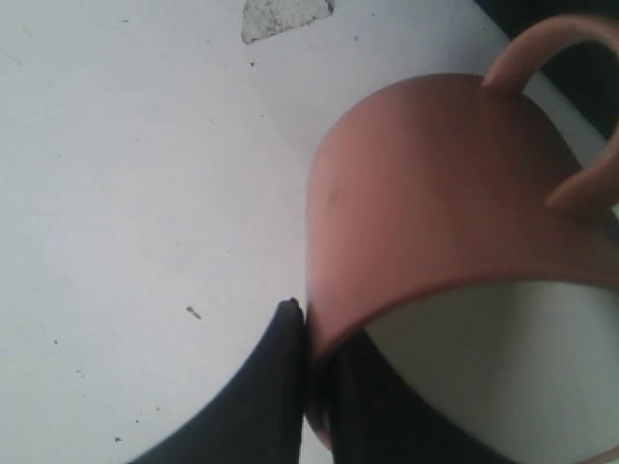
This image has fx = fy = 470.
How far into the scene is the point at (528, 404), counting from the camera?
a. 52 millimeters b. 33 millimeters c. 127 millimeters d. 81 millimeters
Answer: c
Find the distance between the point at (528, 404) and the pink mug near (434, 184).
a. 38 millimeters b. 72 millimeters
Answer: b
Which one is closer to the lens, the pink mug near (434, 184) or the grey scuff near (280, 17), in this image?
a. the pink mug b. the grey scuff
Answer: a
Tell me: the point at (313, 322) or the point at (244, 43), which is nearer the camera?
a. the point at (313, 322) b. the point at (244, 43)
Answer: a
which one is more distant the point at (593, 102) or the point at (271, 419)
a. the point at (593, 102) b. the point at (271, 419)
Answer: a
Camera distance of the point at (223, 97)?
a. 426 millimeters b. 288 millimeters c. 132 millimeters d. 195 millimeters
Answer: d
is the point at (283, 142) further away than 93 millimeters from cam
a. No b. Yes
Answer: b
